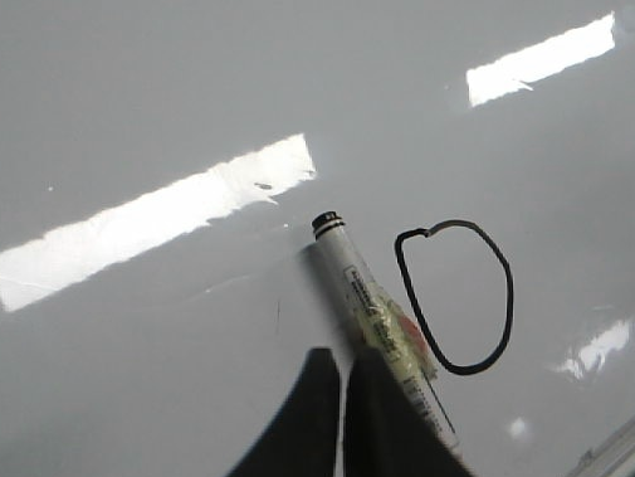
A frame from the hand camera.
How far off is the surface at (372, 144) from the surface at (600, 89)? Tell me briefly.
Answer: ~7.8 in
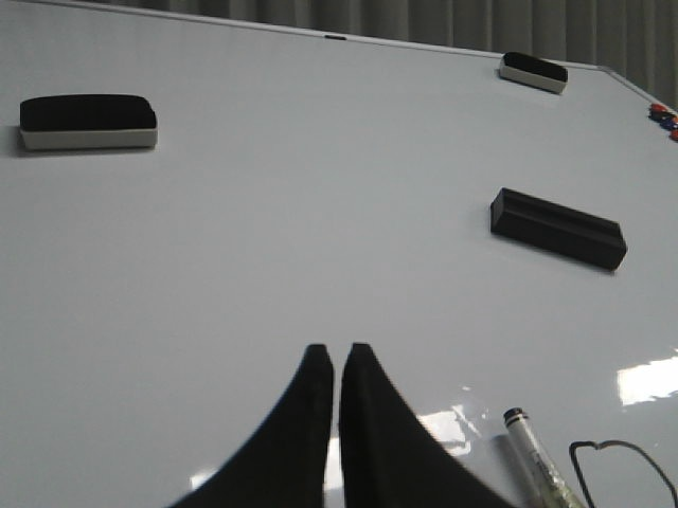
How far off is the surface at (214, 441) from the surface at (245, 95)? Tell me briefly.
Answer: ~17.6 in
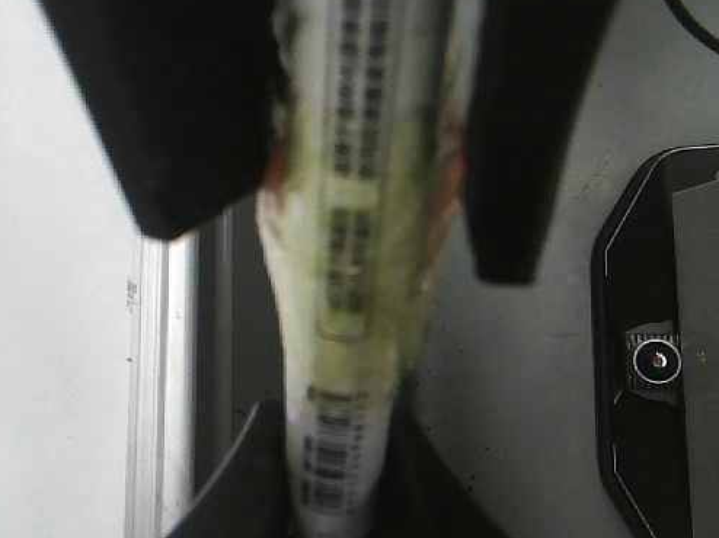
How far off is the surface at (208, 133) from the surface at (187, 185)? Tell me briefly.
Answer: ~0.2 in
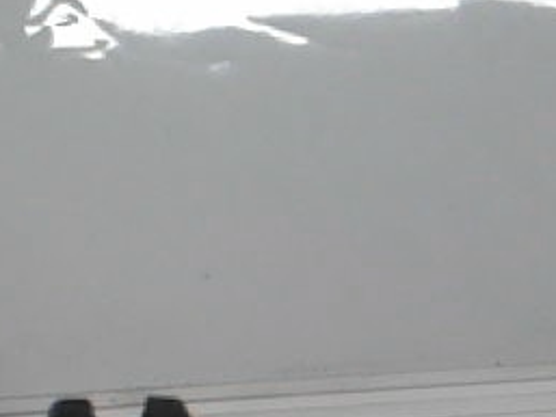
How far off is the surface at (243, 150) from the surface at (152, 100)? Tell me briefly.
Answer: ~0.7 in
